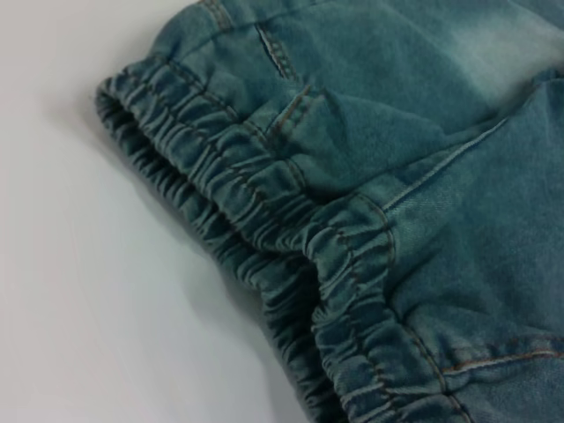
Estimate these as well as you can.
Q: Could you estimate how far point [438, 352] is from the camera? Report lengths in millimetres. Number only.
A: 225
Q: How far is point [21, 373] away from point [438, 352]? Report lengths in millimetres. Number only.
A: 161
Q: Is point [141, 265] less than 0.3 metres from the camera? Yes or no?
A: yes
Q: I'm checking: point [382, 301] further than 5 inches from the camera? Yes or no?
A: yes
